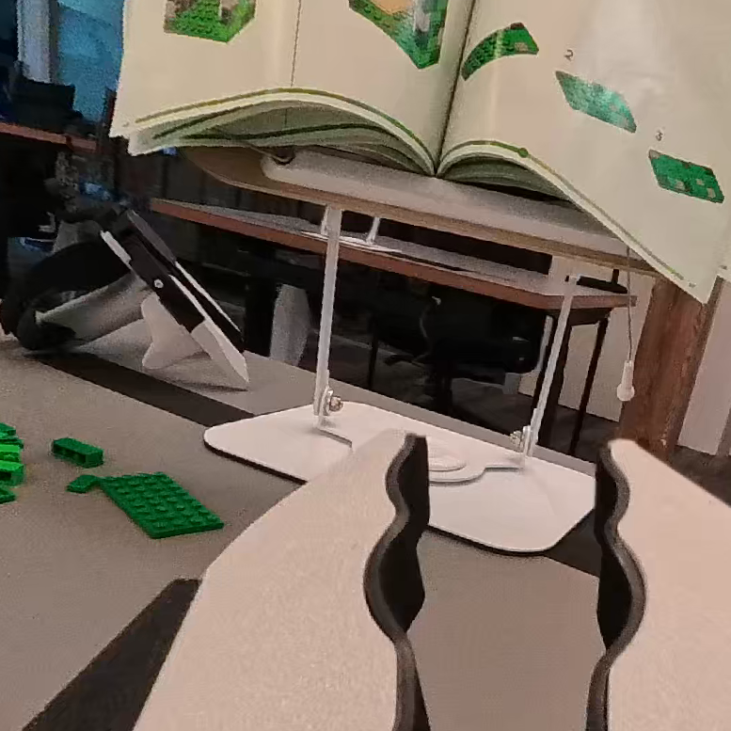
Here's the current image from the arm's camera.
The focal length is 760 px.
(1) Please identify which of the spot at pixel x=408, y=506 and the spot at pixel x=601, y=312 is nearest the camera.
Solution: The spot at pixel x=408, y=506
(2) Quick one: depth of the spot at pixel x=82, y=359 (centimetres)? No need to be exact.
Solution: About 62 cm
(3) What's the camera depth reading for the spot at pixel x=122, y=460 (centimetres)? No need to be exact.
Solution: About 43 cm
(4) If I'm looking through this camera, how far away is the spot at pixel x=198, y=444 (centimetres)? No need to be exact.
Solution: About 47 cm
(5) Between the spot at pixel x=317, y=411 and the spot at pixel x=82, y=359, what's the distance (centimetres)? No need to be exact.
Solution: About 21 cm
